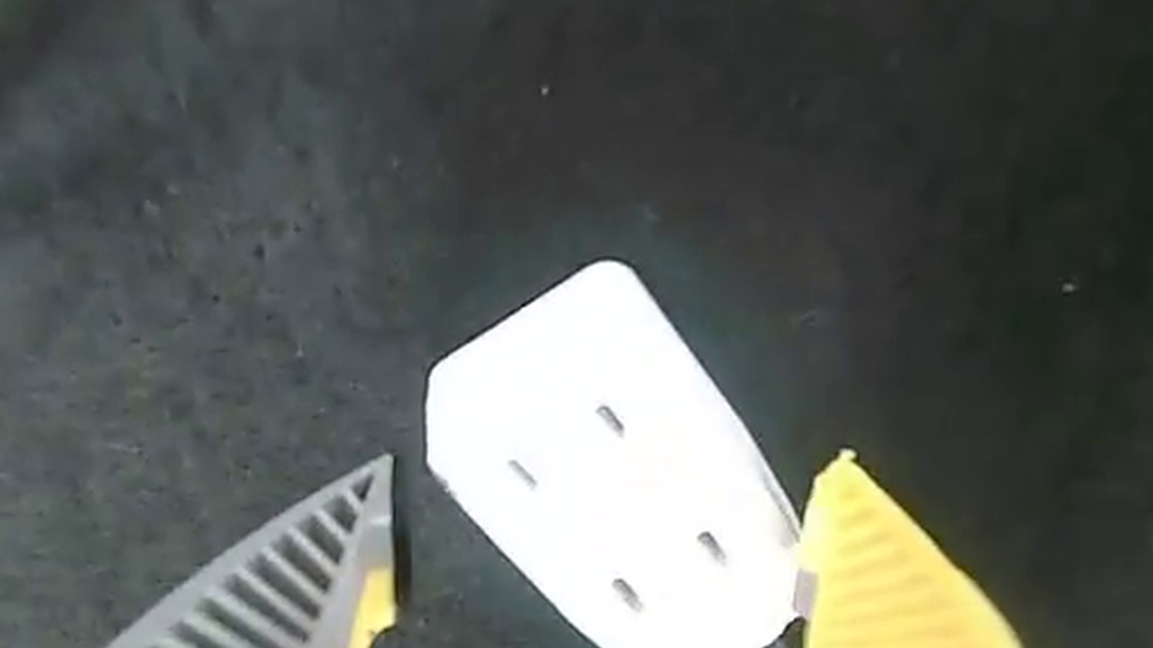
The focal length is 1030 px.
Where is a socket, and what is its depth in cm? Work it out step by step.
Location: (619, 471)
Edge pixels: (517, 565), (734, 410)
Size in the image = √((734 - 517)² + (565 - 410)²) = 267 px
Actual size ≈ 3.0 cm
Distance = focal length · actual size / size in the image = 1030 · 3.0 / 267 = 11.6 cm
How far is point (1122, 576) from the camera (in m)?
0.147
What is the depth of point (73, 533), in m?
0.147
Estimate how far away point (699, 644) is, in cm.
11.9
